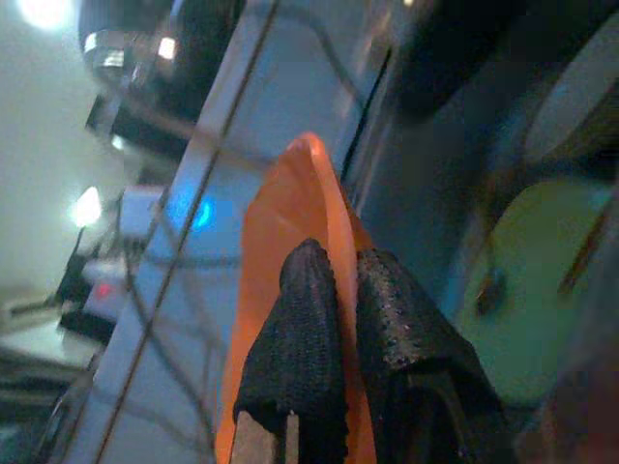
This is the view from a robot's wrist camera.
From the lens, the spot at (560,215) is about 37.6 cm away.
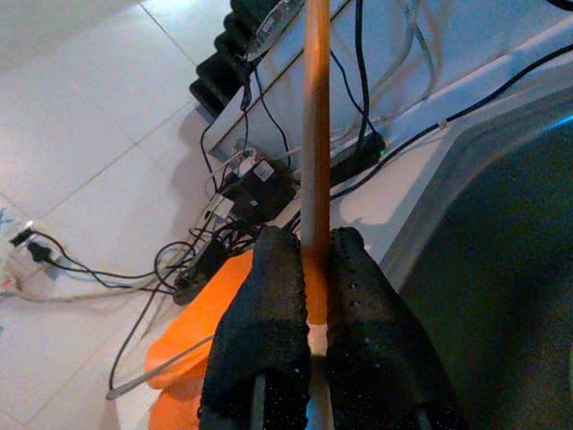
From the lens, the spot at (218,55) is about 77.8 cm away.
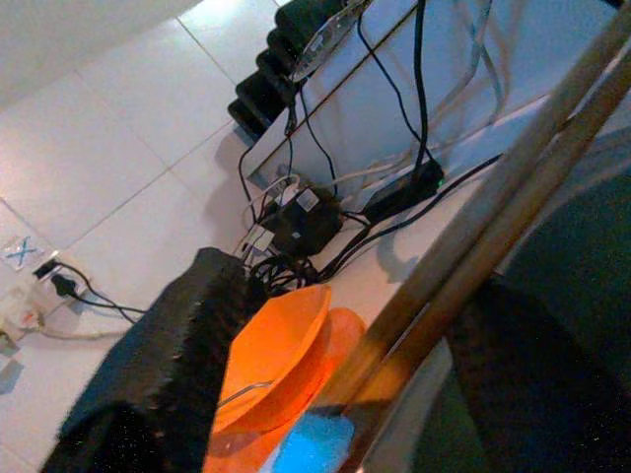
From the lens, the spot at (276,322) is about 46.5 cm away.
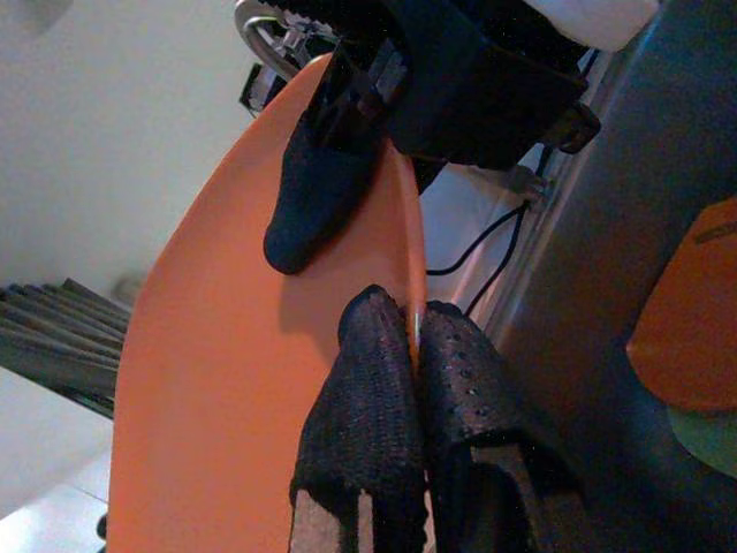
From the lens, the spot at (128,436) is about 24.3 cm away.
